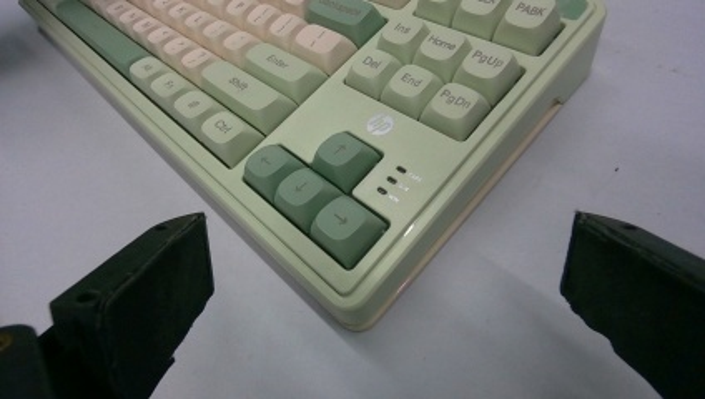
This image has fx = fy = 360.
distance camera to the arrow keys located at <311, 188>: 11.7 cm
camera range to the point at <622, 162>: 13.3 cm
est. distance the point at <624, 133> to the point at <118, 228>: 21.5 cm
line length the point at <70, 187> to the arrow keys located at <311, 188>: 14.6 cm
